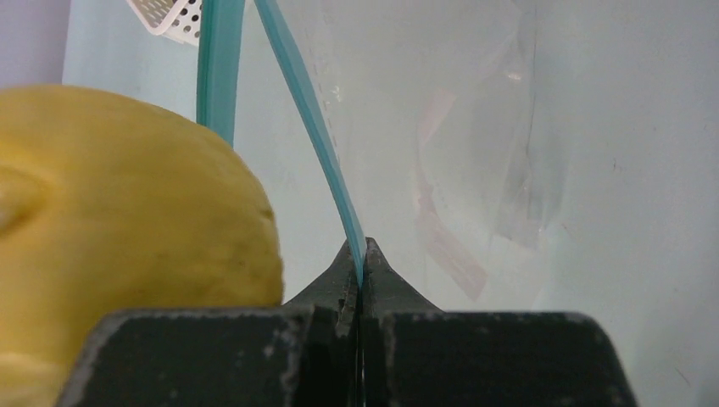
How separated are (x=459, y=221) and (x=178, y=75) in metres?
0.397

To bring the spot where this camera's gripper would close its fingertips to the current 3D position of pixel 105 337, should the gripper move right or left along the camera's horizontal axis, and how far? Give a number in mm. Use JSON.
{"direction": "left", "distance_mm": 24}

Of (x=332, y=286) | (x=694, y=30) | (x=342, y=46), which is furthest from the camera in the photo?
(x=342, y=46)

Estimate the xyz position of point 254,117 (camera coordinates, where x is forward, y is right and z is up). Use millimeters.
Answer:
(424, -125, 102)

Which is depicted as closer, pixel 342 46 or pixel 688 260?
pixel 688 260

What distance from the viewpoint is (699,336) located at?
0.275 metres

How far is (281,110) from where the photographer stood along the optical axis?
0.411m

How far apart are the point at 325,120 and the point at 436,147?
123 millimetres

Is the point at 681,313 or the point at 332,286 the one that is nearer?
the point at 332,286

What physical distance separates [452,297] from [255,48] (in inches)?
13.77

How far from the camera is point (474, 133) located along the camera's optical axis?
334 mm

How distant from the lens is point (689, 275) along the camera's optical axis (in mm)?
277

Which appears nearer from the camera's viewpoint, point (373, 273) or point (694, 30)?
point (373, 273)

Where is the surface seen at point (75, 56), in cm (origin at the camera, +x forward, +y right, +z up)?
(54.6, -43.5, 22.5)

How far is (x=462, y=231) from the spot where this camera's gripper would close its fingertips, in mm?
212

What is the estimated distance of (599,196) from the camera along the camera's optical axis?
0.978ft

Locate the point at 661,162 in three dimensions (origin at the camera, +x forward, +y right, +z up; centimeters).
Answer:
(28.2, 23.4, 3.3)

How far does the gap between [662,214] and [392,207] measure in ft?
0.723

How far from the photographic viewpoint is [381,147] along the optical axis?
368mm

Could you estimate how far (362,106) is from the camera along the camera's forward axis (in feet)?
1.227

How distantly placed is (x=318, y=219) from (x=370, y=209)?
6.2 centimetres

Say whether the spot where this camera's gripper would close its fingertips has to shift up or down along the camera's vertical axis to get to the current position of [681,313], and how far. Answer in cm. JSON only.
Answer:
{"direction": "down", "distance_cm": 6.7}

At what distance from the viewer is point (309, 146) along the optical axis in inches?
15.69

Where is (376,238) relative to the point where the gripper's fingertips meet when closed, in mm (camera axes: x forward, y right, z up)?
(222, 15, -17)

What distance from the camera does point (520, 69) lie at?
319 mm

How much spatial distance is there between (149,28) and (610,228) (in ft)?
1.545

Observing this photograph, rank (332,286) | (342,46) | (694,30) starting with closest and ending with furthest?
(332,286) < (694,30) < (342,46)
